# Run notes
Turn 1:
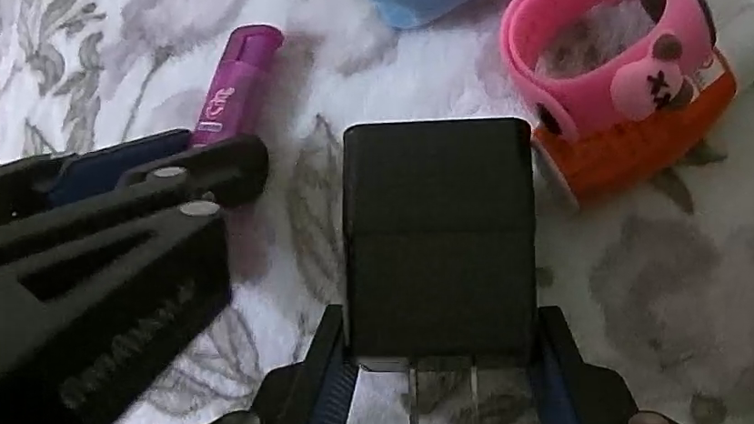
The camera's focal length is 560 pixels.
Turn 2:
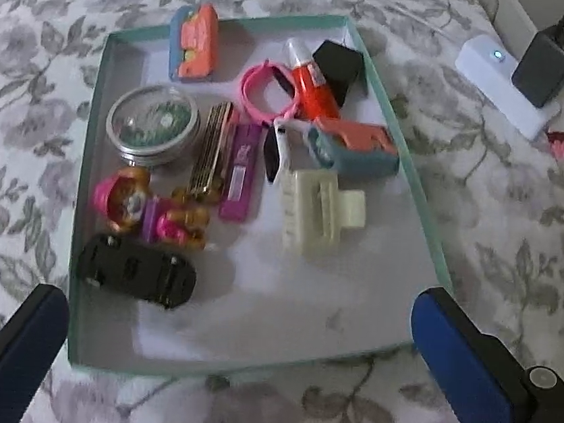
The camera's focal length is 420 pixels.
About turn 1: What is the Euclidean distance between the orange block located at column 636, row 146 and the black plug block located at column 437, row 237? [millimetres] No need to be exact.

The estimated distance from the black plug block located at column 437, row 237 to the orange block located at column 636, row 146 is 48 mm.

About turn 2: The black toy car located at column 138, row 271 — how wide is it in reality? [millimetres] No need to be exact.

The breadth of the black toy car located at column 138, row 271 is about 35 mm.

